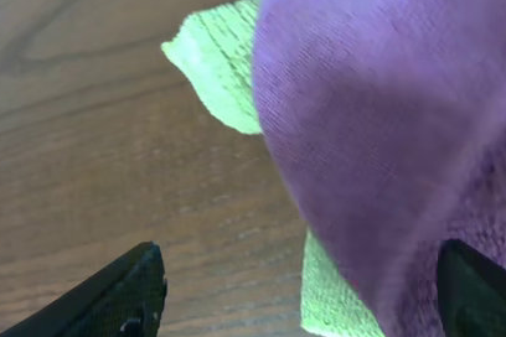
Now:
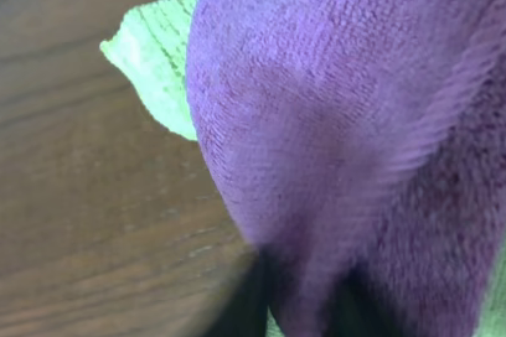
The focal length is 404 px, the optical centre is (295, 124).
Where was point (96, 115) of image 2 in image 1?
[155, 108]
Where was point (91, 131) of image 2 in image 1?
[151, 123]
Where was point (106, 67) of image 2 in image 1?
[164, 65]
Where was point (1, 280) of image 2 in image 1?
[69, 251]
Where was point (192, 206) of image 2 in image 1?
[242, 192]
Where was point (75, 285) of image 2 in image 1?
hidden
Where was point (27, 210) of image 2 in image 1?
[93, 190]
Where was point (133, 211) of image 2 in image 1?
[188, 195]
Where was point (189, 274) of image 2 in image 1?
[238, 252]
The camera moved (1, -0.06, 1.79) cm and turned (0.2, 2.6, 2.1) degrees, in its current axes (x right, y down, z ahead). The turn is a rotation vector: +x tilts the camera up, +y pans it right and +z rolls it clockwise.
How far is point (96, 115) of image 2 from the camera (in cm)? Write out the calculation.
Match in image 1: (155, 108)
Lens distortion: small
With the camera's turn undone = (155, 108) rotated by (-0.2, -2.6, -2.1) degrees = (134, 115)
Disparity in x = 134 - 96 = 38 px
Pixels from centre = 134 - 295 = -161 px
Depth = (focal length * move right - pixels from centre * move ahead) / disparity = (404 * 1 - (-161) * 1.79) / 38 = (404 - (-288.19)) / 38 = 692.19 / 38 = 18.2 cm
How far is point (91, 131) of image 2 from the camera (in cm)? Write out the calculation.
Match in image 1: (151, 123)
Lens distortion: small
With the camera's turn undone = (151, 123) rotated by (-0.2, -2.6, -2.1) degrees = (130, 130)
Disparity in x = 130 - 91 = 39 px
Pixels from centre = 130 - 295 = -165 px
Depth = (focal length * move right - pixels from centre * move ahead) / disparity = (404 * 1 - (-165) * 1.79) / 39 = (404 - (-295.35)) / 39 = 699.35 / 39 = 17.9 cm
